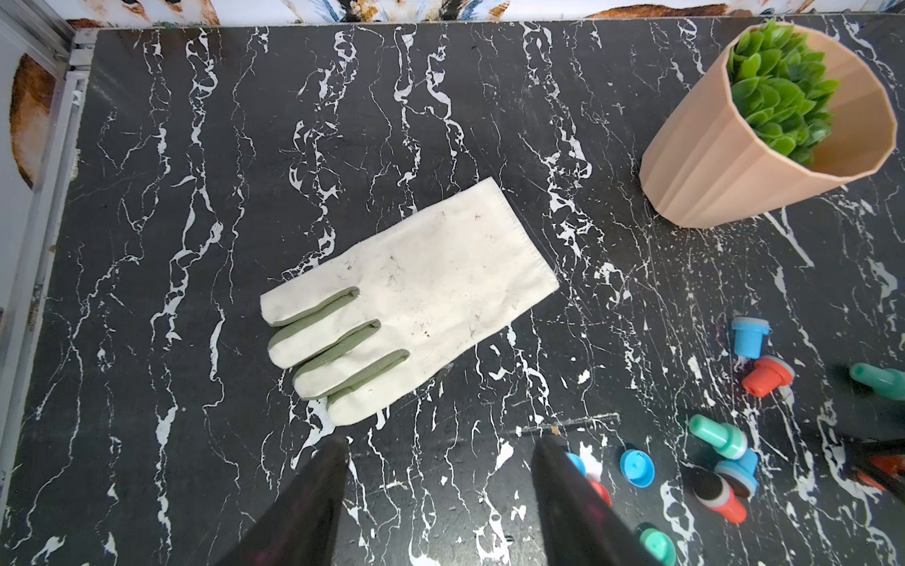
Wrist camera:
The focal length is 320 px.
(1) The blue cap: left or right of the hand?
Solution: Right, that's it.
(2) In the gripper's frame, what's the up/down move from the current aim to the blue cap, in cm?
Solution: Approximately 17.6 centimeters down.
(3) Quick check: fingertips to the blue cap, along the approach axis, how far, in cm?
Solution: Close to 11.2 centimeters.
